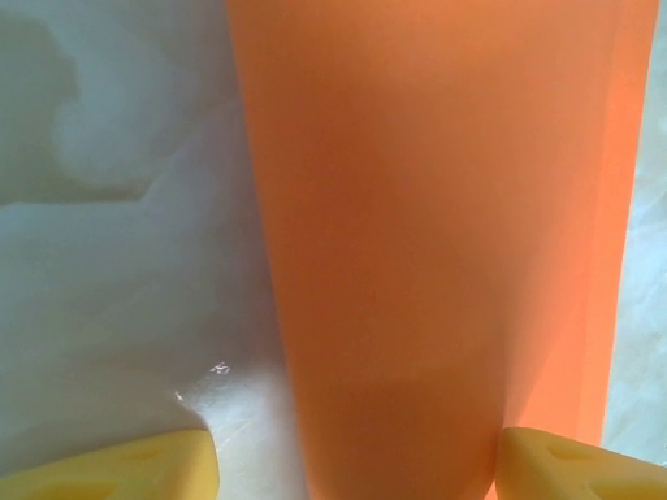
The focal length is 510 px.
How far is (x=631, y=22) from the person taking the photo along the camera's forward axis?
0.330ft

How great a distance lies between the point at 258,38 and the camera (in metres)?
0.07

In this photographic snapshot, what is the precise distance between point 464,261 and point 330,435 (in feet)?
0.14

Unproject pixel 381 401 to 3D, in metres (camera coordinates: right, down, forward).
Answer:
(0.010, 0.030, 0.100)

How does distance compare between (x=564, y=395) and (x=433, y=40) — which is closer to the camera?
(x=433, y=40)

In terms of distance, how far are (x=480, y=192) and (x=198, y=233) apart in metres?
0.05

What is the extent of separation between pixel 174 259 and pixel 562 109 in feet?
0.25

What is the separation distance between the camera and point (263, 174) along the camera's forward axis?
0.08m

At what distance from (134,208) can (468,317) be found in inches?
2.58

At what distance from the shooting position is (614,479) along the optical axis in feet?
0.22

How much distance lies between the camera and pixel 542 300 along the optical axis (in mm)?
112

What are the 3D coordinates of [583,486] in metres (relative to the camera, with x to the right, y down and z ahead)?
(0.033, 0.032, 0.066)

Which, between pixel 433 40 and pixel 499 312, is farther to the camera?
pixel 499 312

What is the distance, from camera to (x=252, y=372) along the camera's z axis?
9.1 cm

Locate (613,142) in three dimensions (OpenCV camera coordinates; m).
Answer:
(0.061, -0.023, 0.109)

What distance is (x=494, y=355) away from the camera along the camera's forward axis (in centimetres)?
10.9

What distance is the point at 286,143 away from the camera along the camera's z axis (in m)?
0.08

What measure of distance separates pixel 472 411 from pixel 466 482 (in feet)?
0.06

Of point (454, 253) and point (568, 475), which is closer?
point (568, 475)

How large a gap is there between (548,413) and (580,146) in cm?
6.7

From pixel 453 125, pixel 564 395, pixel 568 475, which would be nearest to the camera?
pixel 568 475

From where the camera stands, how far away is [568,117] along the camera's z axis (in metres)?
0.10

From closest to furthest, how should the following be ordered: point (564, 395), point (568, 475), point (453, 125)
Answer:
1. point (568, 475)
2. point (453, 125)
3. point (564, 395)
